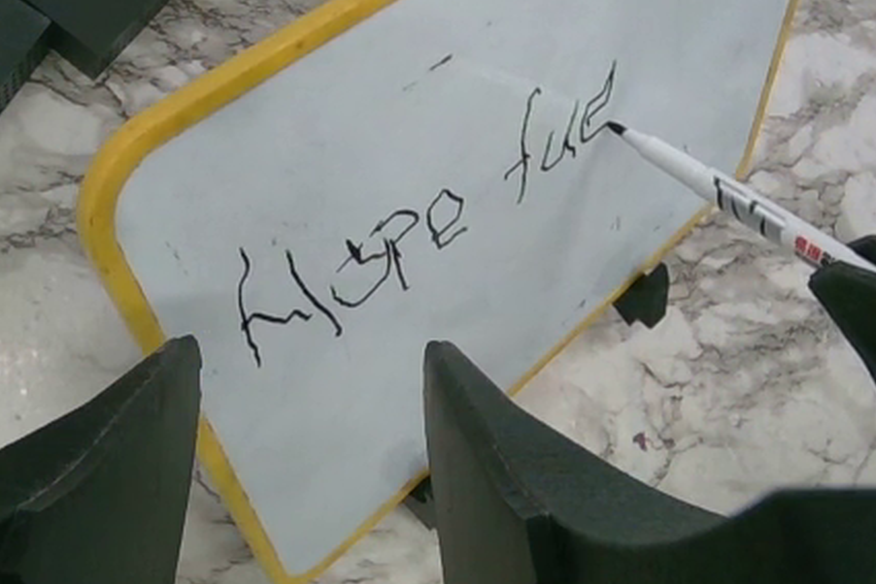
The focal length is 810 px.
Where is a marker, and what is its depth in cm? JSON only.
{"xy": [749, 207], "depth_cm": 24.7}
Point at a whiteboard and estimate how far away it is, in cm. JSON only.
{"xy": [392, 180], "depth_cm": 20.5}
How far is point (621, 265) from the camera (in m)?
0.348
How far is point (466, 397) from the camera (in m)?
0.112
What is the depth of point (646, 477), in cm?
38.4
